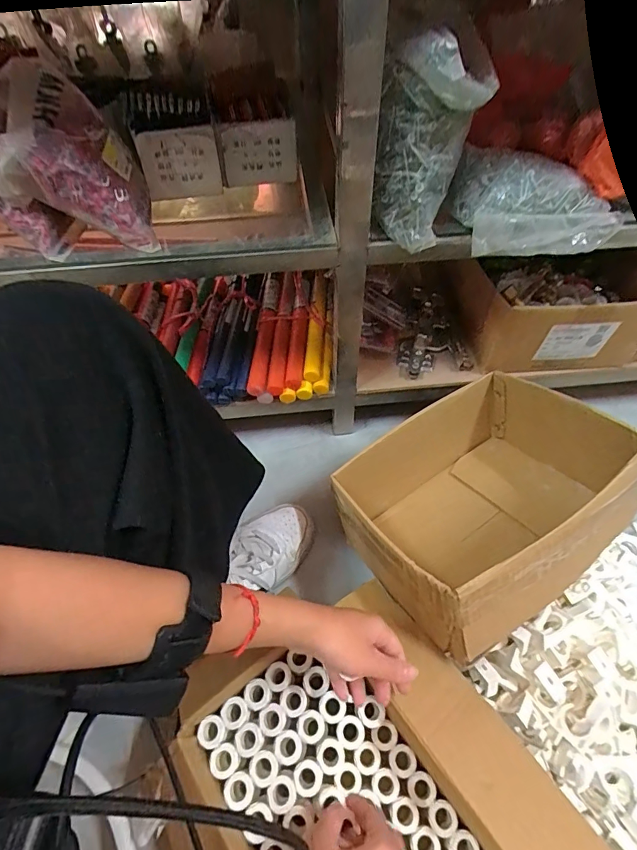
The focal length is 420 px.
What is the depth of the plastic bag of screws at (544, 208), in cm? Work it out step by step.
Edge pixels: (449, 213), (617, 214)
Actual span ~ 17.0 cm
Apparent span = sqrt((617 - 449)**2 + (214 - 213)**2) = 168 px
Distance from the camera = focal length * actual span / apparent span = 420 * 17.0 / 168 = 42.5 cm
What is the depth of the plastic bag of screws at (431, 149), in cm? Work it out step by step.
Edge pixels: (441, 23), (419, 252)
Actual span ~ 20.0 cm
Apparent span = sqrt((441 - 419)**2 + (252 - 23)**2) = 230 px
Distance from the camera = focal length * actual span / apparent span = 420 * 20.0 / 230 = 36.5 cm
